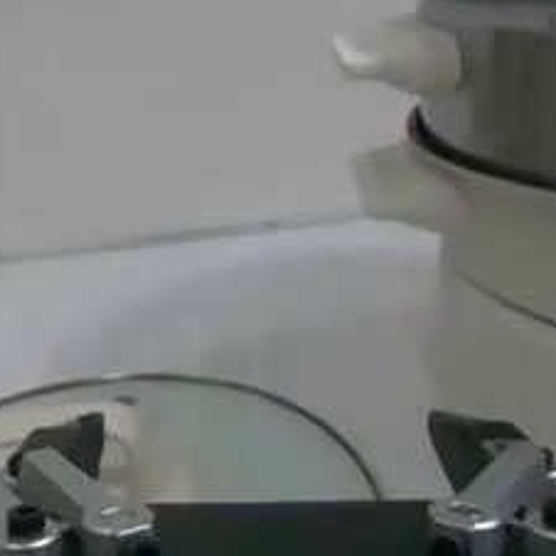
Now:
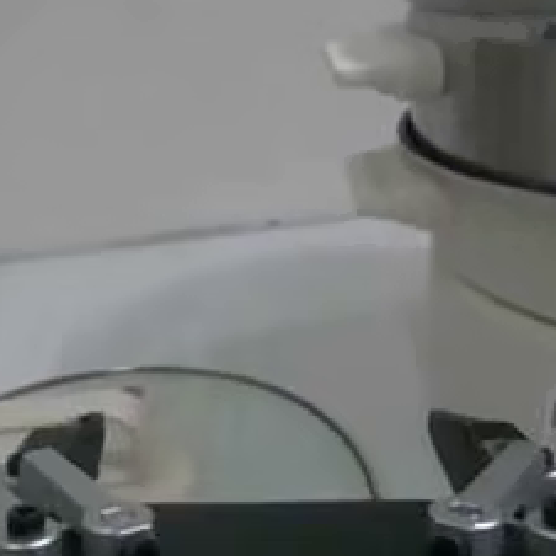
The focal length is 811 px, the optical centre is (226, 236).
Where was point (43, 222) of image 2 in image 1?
[33, 223]
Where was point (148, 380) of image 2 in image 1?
[142, 388]
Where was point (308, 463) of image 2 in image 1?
[308, 471]
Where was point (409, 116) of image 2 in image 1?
[419, 112]
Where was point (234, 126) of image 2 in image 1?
[231, 124]
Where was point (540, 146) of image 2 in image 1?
out of view
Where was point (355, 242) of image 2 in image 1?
[356, 244]
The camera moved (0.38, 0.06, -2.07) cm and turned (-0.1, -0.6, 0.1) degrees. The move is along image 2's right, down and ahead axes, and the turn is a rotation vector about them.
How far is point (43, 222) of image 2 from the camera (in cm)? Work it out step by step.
In image 1: (33, 223)
Lens distortion: small
With the camera's turn undone = (33, 223) rotated by (0.1, 0.6, -0.1) degrees = (42, 222)
Shift in x = 42 - 43 = -1 px, too small to triangulate
Depth by eye ≈ 72.1 cm
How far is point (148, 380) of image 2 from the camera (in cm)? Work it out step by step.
In image 1: (142, 388)
Lens distortion: small
With the camera's turn undone = (142, 388) rotated by (0.1, 0.6, -0.1) degrees = (151, 387)
Shift in y = 387 - 380 = 7 px, too small to triangulate
Depth by eye ≈ 49.1 cm
